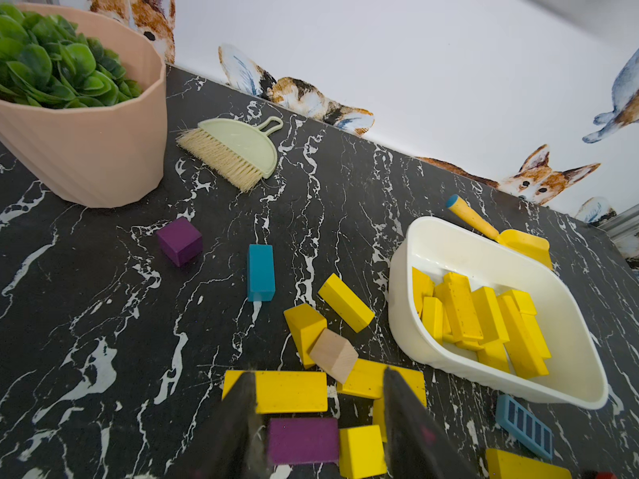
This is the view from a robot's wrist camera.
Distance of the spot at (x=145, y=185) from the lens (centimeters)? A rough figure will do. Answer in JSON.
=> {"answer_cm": 28}
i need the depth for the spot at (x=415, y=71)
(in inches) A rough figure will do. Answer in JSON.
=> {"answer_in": 17}
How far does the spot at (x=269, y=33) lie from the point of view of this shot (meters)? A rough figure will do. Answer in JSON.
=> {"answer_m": 0.42}
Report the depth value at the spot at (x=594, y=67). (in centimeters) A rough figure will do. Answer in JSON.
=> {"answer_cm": 41}
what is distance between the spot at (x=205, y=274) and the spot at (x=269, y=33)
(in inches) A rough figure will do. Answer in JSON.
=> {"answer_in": 15}
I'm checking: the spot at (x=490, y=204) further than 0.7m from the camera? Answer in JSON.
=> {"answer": false}
